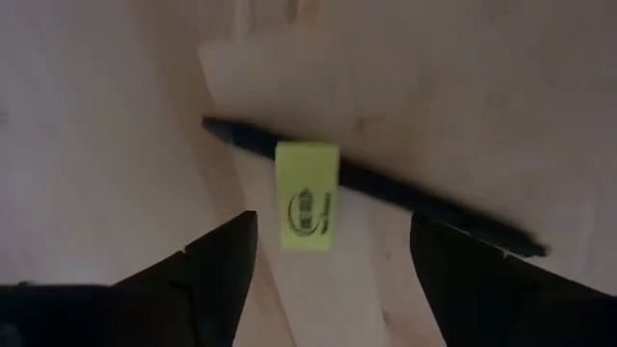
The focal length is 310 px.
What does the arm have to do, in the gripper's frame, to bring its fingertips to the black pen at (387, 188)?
right by 0.8 inches / up by 0.3 inches / forward by 0.8 inches

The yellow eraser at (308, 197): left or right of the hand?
left

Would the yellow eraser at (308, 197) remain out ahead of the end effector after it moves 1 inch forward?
nope

